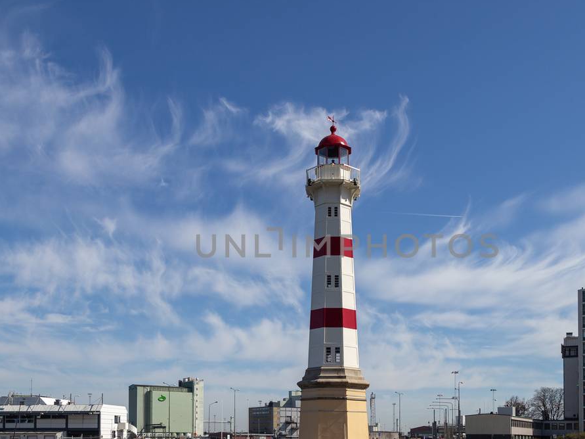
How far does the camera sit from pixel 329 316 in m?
44.9

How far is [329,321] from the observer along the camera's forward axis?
44.9 metres

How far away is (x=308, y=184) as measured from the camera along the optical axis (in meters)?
48.3

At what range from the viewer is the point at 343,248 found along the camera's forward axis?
46166mm

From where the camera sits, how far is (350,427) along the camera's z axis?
44.3 meters

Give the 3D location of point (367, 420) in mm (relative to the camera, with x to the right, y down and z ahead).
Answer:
(4059, 10904, 44727)

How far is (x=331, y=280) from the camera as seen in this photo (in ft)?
149

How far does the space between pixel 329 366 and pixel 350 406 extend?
7.93 feet

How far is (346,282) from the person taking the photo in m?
45.5

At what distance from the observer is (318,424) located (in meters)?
44.5

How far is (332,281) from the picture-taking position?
45404mm

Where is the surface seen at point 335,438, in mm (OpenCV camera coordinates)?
(2289, 11691, 44159)

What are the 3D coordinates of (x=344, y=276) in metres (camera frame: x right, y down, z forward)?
(2.86, 3.14, 45.56)
